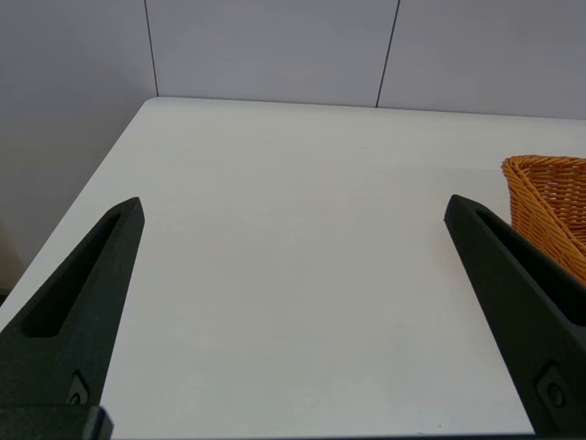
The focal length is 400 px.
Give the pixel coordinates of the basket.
(545,208)

